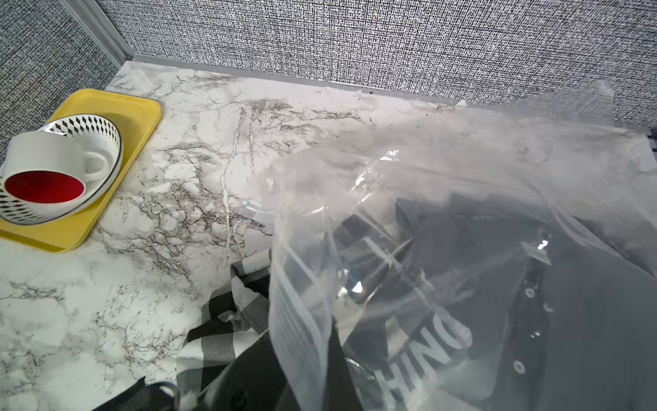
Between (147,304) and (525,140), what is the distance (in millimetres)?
706

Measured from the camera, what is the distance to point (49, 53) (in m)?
0.48

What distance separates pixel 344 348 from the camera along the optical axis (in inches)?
10.28

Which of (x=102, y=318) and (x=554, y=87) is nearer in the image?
(x=102, y=318)

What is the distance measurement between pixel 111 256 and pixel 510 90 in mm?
787

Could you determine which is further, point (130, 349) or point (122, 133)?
point (122, 133)

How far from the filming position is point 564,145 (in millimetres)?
435

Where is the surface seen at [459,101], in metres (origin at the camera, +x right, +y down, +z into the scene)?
(0.301, -0.197, 0.494)

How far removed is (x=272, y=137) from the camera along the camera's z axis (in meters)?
0.47

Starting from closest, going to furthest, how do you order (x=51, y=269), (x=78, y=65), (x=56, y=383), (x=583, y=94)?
(x=56, y=383) → (x=51, y=269) → (x=583, y=94) → (x=78, y=65)

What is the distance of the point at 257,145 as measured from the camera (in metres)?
0.46

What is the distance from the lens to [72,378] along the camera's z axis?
1.014 ft

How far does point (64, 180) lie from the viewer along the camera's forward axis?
0.38m

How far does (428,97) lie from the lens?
1.644 feet

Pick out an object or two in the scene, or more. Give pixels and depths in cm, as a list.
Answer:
- yellow tray (135, 110): 49.6 cm
- white cup (53, 149): 36.9 cm

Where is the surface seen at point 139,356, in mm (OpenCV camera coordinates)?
(-250, 202, 318)

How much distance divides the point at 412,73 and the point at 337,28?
0.18 metres
